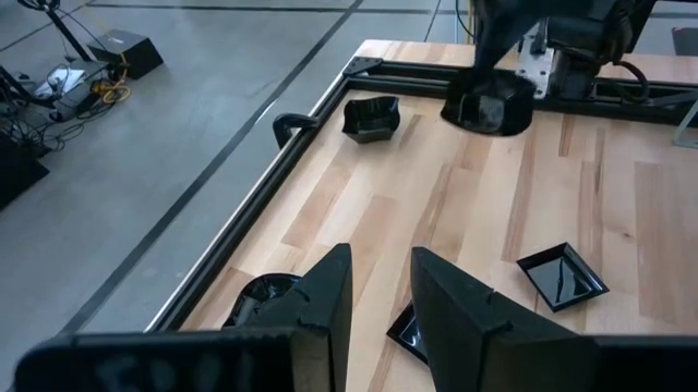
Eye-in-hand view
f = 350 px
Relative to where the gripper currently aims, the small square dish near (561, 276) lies 0.21 metres to the right and 0.15 metres down.
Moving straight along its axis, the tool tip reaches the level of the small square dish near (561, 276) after 0.22 metres.
